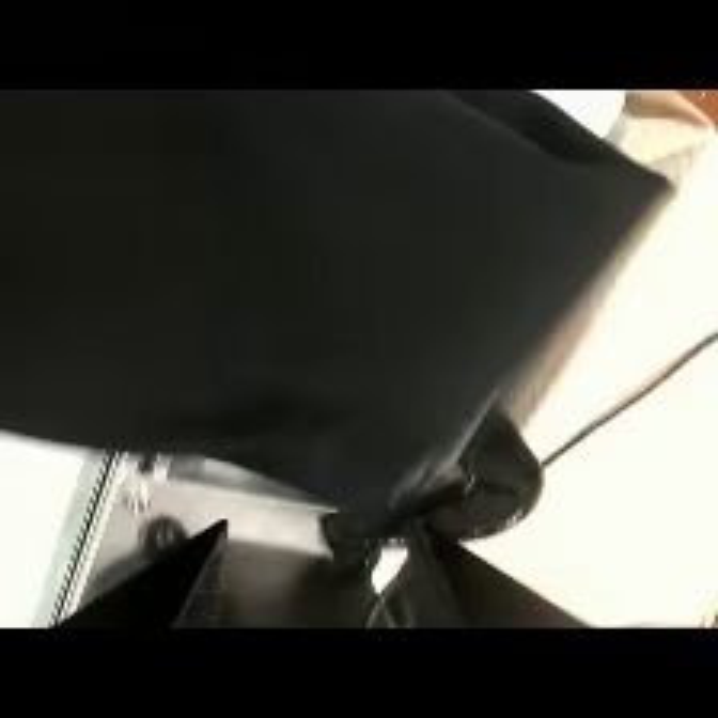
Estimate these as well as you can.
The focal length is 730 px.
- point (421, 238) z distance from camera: 345 mm.
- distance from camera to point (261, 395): 367 mm.
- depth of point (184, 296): 328 mm.
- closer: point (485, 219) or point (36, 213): Point (36, 213).
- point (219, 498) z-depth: 392 mm.
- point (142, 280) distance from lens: 319 mm.
